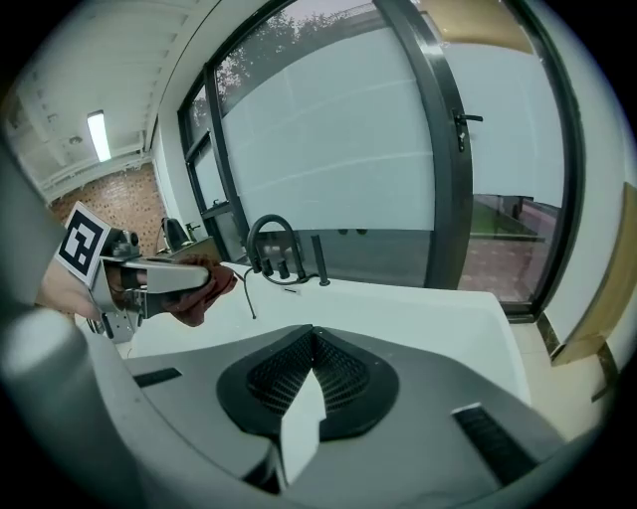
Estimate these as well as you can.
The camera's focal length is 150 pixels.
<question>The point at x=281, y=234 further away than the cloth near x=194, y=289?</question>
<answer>Yes.</answer>
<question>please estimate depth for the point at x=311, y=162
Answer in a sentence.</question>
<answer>The camera sees the point at x=311, y=162 at a depth of 85.3 cm.</answer>
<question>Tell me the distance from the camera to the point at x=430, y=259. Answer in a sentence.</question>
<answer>The camera is separated from the point at x=430, y=259 by 77.1 cm.</answer>
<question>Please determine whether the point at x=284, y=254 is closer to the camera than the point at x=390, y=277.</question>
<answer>No.</answer>
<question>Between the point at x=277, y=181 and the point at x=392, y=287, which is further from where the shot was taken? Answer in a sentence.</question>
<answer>Of the pair the point at x=392, y=287 and the point at x=277, y=181, the one farther out is the point at x=277, y=181.</answer>
